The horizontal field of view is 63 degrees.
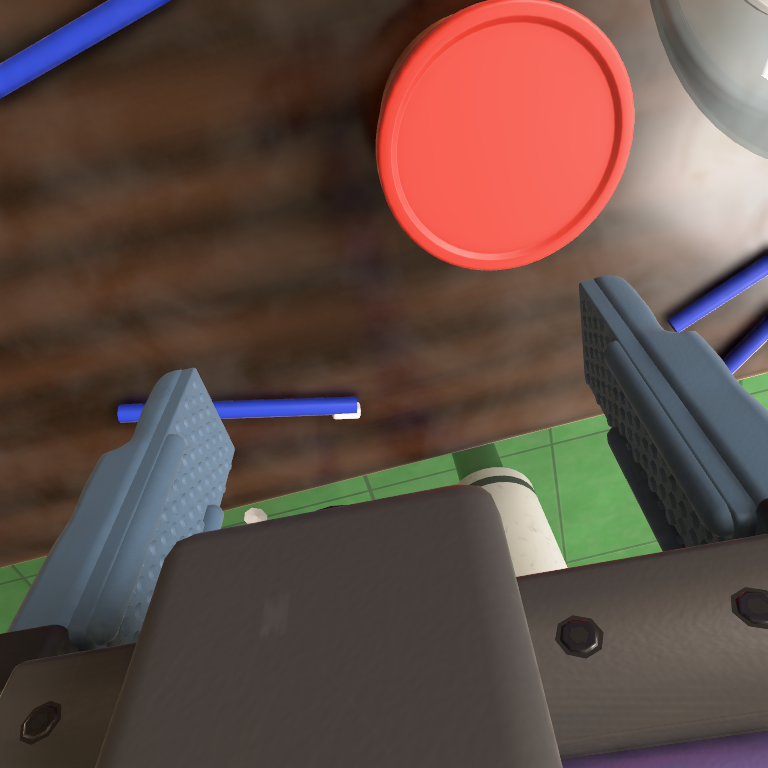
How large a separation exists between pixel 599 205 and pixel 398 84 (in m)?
0.092

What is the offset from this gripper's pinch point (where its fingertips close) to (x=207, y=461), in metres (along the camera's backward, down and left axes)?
(0.009, 0.022, 0.045)

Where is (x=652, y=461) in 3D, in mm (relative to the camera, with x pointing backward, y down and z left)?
(-116, 14, -50)

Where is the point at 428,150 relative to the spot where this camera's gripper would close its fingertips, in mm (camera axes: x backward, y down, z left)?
(-71, -83, -14)

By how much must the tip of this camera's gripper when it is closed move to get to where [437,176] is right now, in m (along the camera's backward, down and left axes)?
(-0.077, -0.075, -0.018)

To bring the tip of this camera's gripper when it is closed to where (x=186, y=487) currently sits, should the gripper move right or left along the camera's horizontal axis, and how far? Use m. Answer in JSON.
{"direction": "left", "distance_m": 0.046}

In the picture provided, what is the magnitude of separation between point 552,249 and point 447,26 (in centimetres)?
9.3

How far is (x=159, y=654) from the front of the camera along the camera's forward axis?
1.89 inches

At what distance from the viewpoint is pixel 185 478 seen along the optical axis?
0.446 feet

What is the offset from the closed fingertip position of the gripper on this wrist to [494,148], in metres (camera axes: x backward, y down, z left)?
(-0.073, -0.084, -0.039)

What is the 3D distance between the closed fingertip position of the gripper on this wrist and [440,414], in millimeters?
216

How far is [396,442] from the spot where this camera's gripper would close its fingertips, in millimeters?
225

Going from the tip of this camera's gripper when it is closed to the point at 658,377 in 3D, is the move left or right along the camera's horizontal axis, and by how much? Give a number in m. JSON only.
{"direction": "right", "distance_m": 0.046}

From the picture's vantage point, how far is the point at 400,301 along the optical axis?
32.6 centimetres

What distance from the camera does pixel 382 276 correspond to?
1.041 ft

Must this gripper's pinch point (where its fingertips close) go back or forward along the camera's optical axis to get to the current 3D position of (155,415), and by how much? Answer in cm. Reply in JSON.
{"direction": "back", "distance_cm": 1.9}

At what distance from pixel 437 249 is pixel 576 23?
90 mm

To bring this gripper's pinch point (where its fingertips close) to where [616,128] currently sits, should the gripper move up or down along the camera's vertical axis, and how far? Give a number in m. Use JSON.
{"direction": "up", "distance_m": 0.092}

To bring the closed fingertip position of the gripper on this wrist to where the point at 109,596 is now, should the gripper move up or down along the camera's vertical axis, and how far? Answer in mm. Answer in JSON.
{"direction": "down", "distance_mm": 37}

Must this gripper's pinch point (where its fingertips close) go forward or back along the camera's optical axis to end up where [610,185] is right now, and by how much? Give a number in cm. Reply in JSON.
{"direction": "forward", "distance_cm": 8.4}
